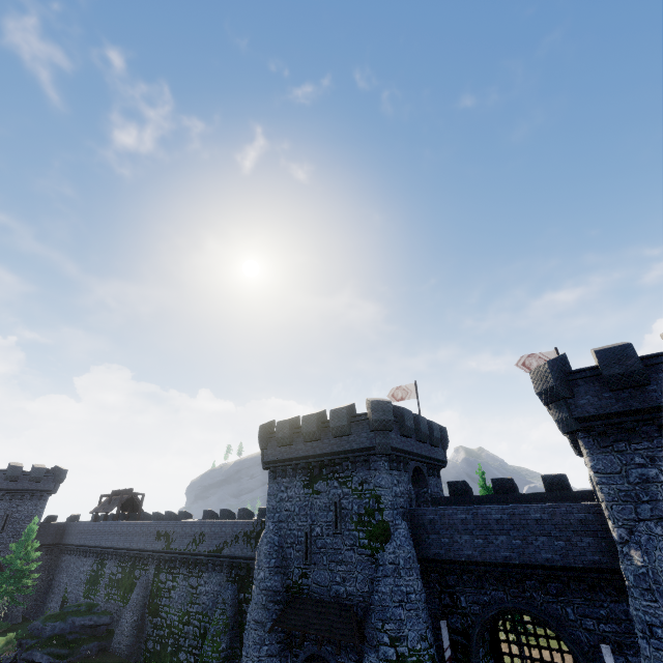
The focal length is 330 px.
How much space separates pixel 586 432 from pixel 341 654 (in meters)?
16.7

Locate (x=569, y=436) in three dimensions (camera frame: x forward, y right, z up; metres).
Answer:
(15.84, 11.36, -5.03)

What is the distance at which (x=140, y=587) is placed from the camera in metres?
32.7

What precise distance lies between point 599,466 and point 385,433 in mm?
10187

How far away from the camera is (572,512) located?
16.2m

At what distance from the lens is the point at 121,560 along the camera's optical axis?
122 ft

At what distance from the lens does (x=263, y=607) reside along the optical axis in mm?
20328

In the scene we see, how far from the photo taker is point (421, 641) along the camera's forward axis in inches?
620

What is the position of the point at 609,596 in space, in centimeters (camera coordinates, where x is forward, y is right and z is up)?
(1477, 1240, -1180)

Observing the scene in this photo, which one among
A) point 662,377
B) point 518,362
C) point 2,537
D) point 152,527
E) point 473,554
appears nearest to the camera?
point 662,377

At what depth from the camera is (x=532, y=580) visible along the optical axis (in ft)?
54.0

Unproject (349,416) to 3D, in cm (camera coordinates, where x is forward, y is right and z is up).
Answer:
(2181, 119, -562)

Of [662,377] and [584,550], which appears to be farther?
[584,550]

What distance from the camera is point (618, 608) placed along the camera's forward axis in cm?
1448

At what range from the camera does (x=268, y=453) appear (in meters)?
25.1

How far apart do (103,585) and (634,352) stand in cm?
5309

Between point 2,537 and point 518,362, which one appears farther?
point 2,537

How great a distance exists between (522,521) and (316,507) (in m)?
11.8

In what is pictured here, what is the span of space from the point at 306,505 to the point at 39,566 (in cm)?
4839

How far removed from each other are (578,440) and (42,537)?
63.6 metres

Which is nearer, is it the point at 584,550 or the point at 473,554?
the point at 584,550

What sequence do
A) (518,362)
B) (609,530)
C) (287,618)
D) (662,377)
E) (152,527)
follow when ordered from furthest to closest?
(152,527)
(518,362)
(287,618)
(609,530)
(662,377)

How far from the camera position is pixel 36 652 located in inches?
1131
